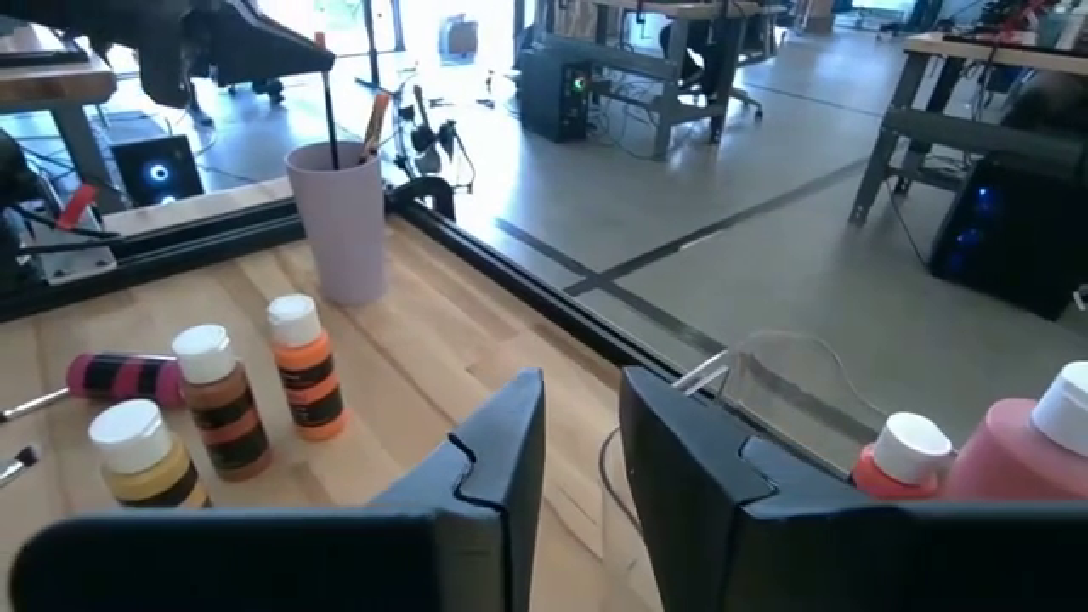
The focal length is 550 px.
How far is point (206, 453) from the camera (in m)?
0.358
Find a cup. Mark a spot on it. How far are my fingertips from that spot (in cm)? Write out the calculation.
Where the fingertips would meet: pixel (595, 394), depth ≈ 10.9 cm
Cup: pixel (349, 221), depth ≈ 46.3 cm
Forward = object depth − fingertip depth = 46.3 − 10.9 = 35.4 cm
Right of the fingertips ≈ -17.2 cm
Down from the fingertips ≈ -8.4 cm
Distance = √(forward² + right² + down²) = √(35.4² + (-17.2)² + (-8.4)²) = 40.2 cm
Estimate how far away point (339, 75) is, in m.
4.528
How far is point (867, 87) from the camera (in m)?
4.599
